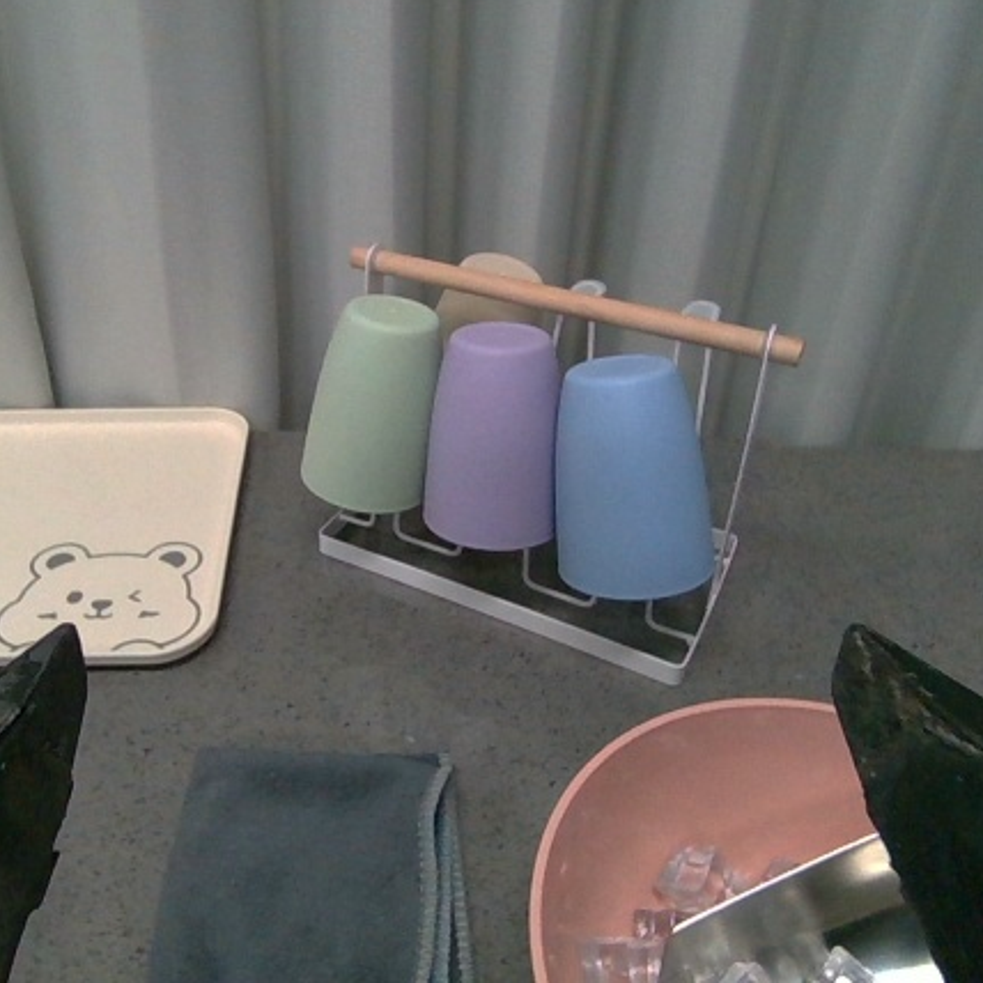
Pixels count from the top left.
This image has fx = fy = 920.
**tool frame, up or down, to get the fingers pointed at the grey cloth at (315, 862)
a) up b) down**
b

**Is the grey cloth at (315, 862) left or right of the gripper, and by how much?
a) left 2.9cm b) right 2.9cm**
a

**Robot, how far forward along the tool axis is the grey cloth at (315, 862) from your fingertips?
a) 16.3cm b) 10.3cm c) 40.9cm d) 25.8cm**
a

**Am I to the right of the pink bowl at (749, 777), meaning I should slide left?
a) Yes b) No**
b

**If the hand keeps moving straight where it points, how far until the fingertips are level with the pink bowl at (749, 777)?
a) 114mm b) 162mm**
b

